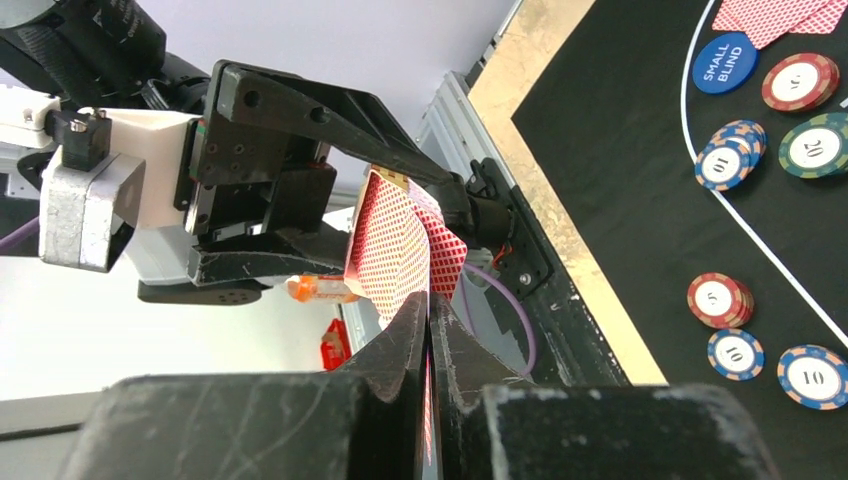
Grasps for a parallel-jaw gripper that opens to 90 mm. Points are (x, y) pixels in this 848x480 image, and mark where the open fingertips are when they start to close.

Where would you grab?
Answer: [[720, 261], [728, 342]]

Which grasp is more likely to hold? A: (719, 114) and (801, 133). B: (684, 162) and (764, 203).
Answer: B

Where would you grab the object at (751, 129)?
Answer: [[702, 145], [777, 171]]

